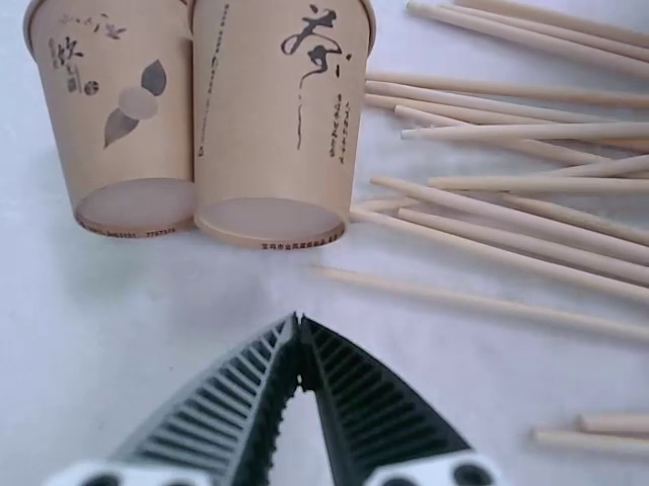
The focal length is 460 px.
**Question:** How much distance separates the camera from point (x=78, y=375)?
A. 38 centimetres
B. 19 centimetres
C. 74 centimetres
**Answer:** B

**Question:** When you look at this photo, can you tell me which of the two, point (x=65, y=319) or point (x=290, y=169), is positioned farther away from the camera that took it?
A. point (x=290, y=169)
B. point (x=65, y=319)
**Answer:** B

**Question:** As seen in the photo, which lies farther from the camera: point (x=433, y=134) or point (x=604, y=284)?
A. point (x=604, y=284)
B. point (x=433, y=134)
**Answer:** B

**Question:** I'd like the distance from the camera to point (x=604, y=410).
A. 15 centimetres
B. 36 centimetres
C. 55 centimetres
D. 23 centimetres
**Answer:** A

